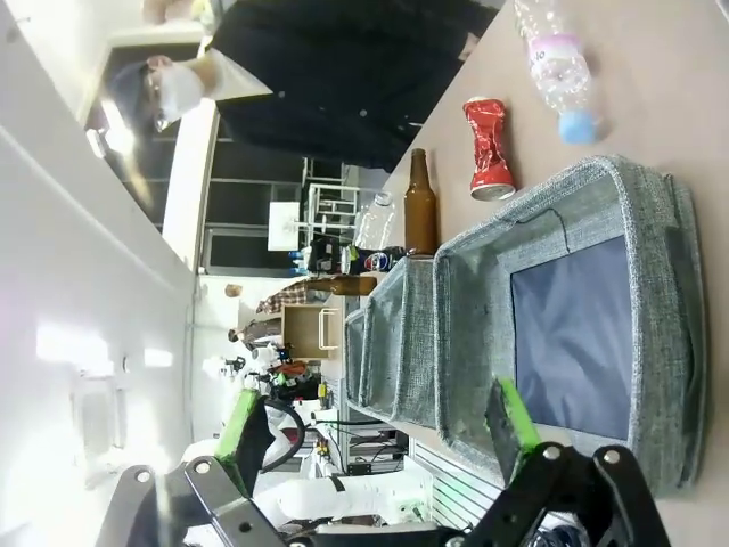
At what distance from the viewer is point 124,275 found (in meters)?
3.162

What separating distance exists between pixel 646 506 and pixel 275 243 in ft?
17.682

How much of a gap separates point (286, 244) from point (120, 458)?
10.990 ft

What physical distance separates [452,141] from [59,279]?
2.630 metres

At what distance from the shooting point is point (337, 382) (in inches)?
96.04

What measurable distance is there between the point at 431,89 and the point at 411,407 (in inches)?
31.57

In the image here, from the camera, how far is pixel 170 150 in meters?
5.060

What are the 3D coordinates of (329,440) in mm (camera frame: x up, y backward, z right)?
(-961, -2376, -217)

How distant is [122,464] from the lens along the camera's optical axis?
2.750 m

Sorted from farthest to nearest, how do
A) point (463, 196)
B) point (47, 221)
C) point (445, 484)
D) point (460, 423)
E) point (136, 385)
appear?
point (136, 385) > point (47, 221) > point (445, 484) > point (463, 196) > point (460, 423)

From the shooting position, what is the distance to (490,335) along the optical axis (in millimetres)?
461

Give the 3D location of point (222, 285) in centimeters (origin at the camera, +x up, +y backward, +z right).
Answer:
(-5.3, -529.2, -190.0)

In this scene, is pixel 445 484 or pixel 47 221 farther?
pixel 47 221

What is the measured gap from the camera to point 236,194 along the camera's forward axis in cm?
553.3

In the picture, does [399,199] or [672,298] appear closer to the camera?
[672,298]

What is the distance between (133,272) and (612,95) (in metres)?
3.827

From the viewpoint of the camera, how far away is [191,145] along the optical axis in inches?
203.52

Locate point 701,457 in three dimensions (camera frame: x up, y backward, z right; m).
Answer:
(-0.116, -0.190, 0.221)

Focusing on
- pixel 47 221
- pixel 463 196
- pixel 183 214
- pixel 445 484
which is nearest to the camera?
pixel 463 196

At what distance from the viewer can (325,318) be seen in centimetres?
266.2

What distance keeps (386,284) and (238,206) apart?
207.12 inches

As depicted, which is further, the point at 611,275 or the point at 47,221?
the point at 47,221

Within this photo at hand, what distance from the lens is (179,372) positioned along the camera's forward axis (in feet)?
14.581
